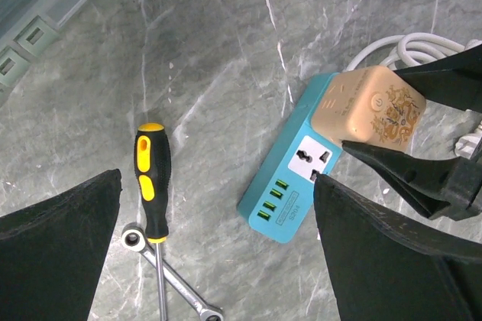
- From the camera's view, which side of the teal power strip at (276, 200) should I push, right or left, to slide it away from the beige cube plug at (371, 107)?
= right
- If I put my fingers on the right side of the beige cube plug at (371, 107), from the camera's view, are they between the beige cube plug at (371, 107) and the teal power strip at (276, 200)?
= no
